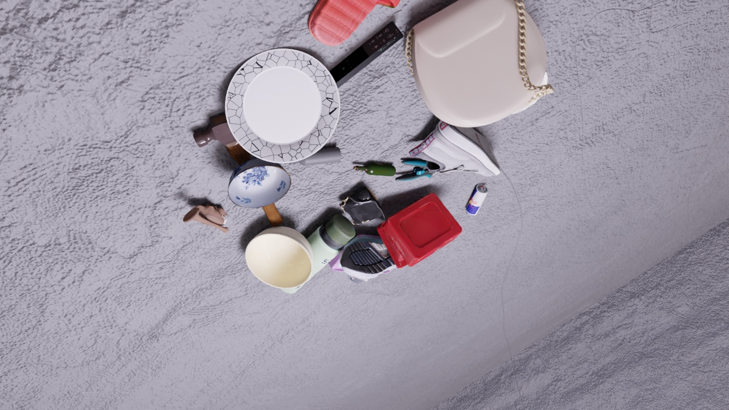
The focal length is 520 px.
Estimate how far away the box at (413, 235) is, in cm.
124.1
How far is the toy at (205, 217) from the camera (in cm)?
100.7
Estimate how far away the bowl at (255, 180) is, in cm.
94.4
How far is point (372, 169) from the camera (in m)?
1.110
